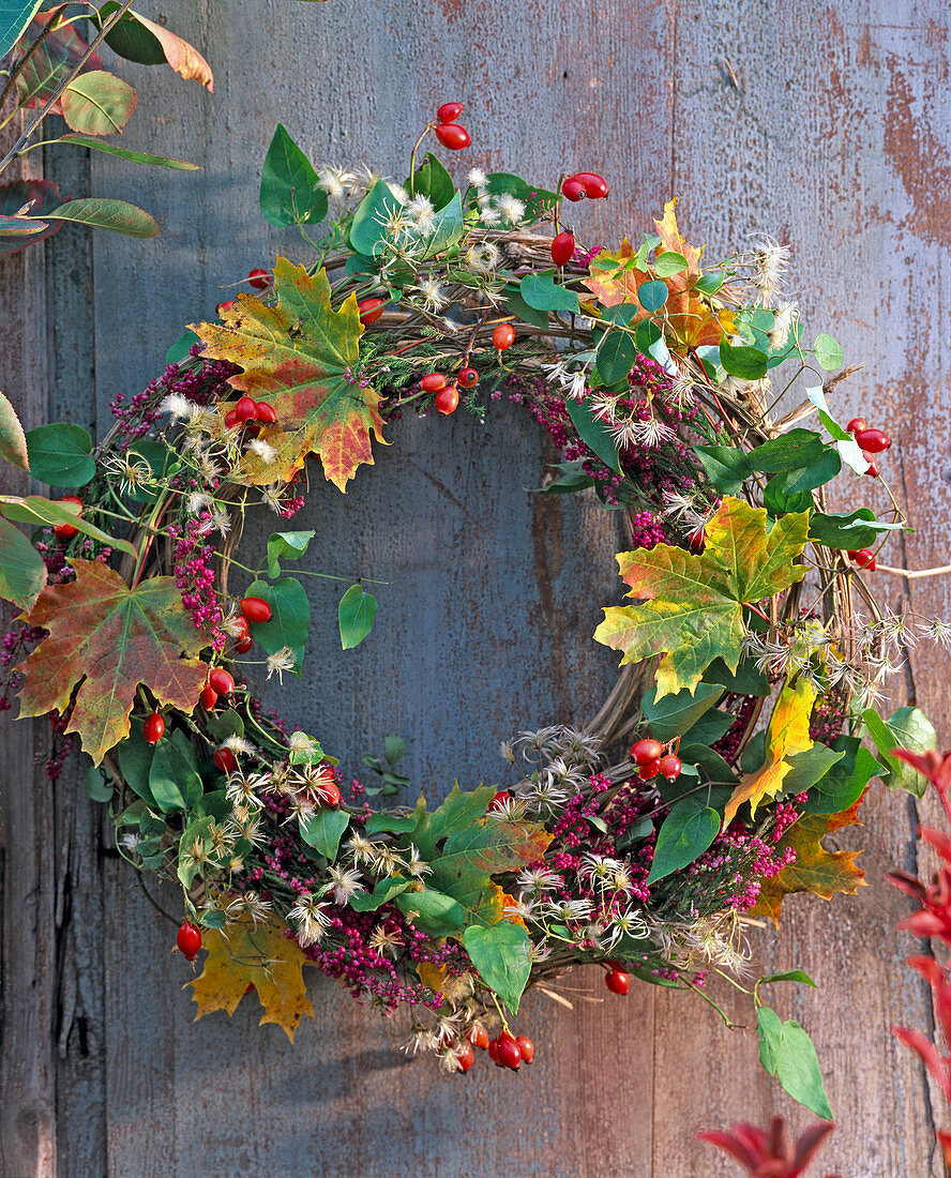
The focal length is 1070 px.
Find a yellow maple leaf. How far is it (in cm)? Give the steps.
Pixel: (778, 749)
Edge pixels: (725, 826), (811, 682)
Span in pixels = √((811 - 725)² + (826 - 682)²) = 168 px
True span ≈ 7.4 cm
Distance = focal length × true span / span in pixels = 1070 × 7.4 / 168 = 47.1 cm
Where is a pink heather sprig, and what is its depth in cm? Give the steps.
Pixel: (198, 577)
Edge pixels: (189, 519), (215, 649)
Span in pixels = √((215 - 189)² + (649 - 519)²) = 133 px
True span ≈ 6.1 cm
Distance = focal length × true span / span in pixels = 1070 × 6.1 / 133 = 49.1 cm
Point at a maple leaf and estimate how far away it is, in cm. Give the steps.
Pixel: (301, 376)
Edge pixels: (277, 260), (341, 489)
Span in pixels = √((341 - 277)² + (489 - 260)²) = 238 px
True span ≈ 11.1 cm
Distance = focal length × true span / span in pixels = 1070 × 11.1 / 238 = 49.9 cm
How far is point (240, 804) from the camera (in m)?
0.500
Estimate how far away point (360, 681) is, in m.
0.589
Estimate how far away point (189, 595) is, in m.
0.486
